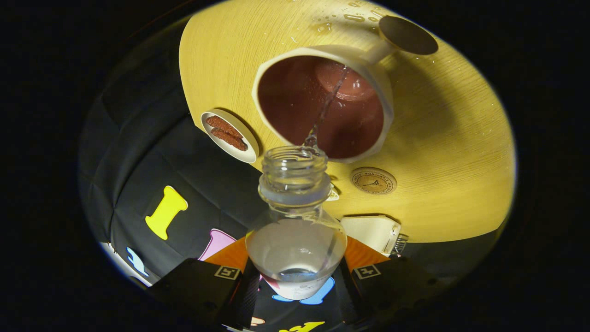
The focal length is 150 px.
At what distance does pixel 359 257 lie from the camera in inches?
3.42

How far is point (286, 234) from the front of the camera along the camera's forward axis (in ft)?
0.279

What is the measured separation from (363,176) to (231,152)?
0.401 metres

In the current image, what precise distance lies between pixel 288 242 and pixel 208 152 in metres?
0.737

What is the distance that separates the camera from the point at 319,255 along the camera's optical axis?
0.081 meters

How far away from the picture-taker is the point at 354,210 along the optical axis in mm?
453

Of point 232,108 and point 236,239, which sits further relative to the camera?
point 236,239

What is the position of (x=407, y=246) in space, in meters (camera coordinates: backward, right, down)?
(-0.700, 0.745, 0.586)

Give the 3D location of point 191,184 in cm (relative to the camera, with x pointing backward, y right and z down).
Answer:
(-57.9, -50.7, 6.5)

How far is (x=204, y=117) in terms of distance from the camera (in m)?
0.340

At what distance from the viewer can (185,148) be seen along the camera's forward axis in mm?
622

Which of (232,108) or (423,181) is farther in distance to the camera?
(232,108)

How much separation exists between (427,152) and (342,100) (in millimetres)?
149

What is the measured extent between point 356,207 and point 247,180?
18.77 inches

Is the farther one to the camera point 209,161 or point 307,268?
point 209,161

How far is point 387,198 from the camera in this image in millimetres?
305

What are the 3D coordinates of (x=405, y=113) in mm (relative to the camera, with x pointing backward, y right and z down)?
(-133, 128, -81)

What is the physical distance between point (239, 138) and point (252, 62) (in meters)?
0.256

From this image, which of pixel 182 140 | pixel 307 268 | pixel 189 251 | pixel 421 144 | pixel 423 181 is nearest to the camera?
pixel 307 268

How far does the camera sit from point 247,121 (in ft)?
1.023

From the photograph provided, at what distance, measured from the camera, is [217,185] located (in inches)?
24.18

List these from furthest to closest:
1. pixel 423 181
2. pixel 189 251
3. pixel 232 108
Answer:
1. pixel 189 251
2. pixel 232 108
3. pixel 423 181

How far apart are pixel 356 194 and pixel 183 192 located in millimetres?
723
